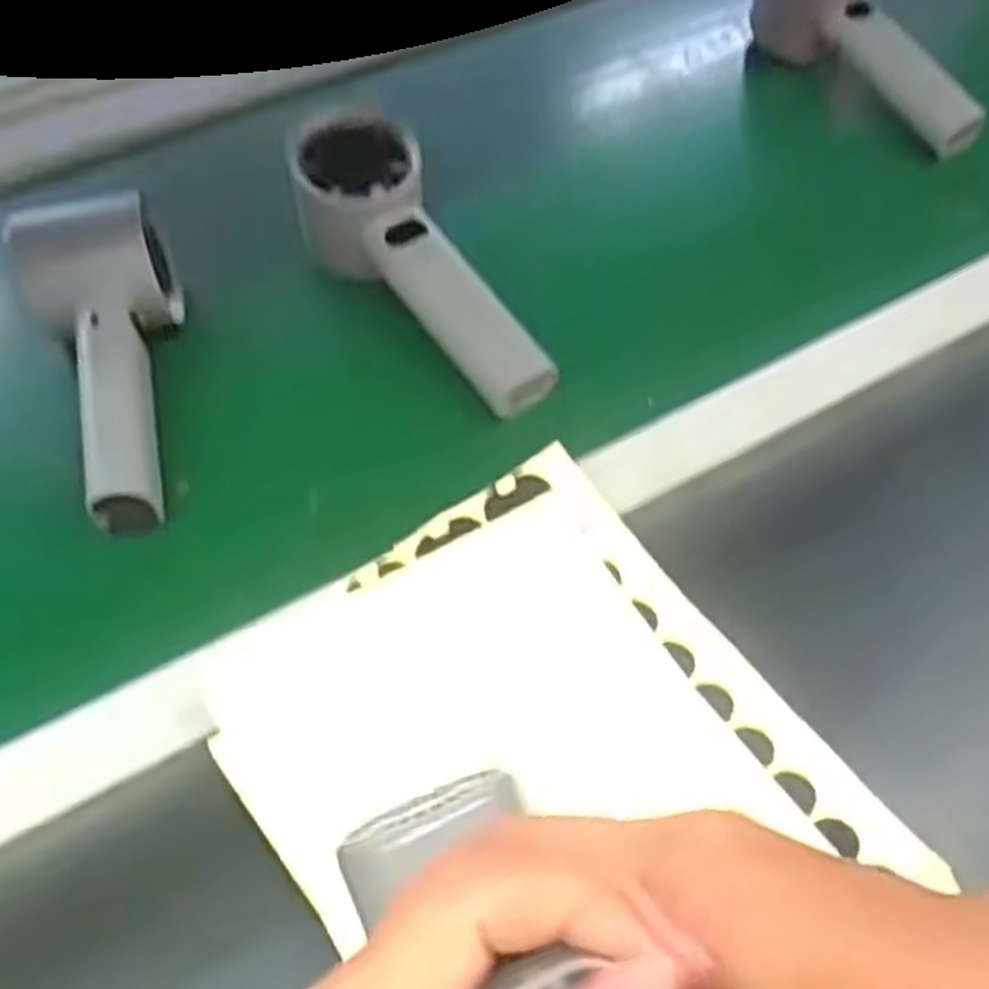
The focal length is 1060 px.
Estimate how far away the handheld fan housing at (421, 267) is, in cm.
47.1
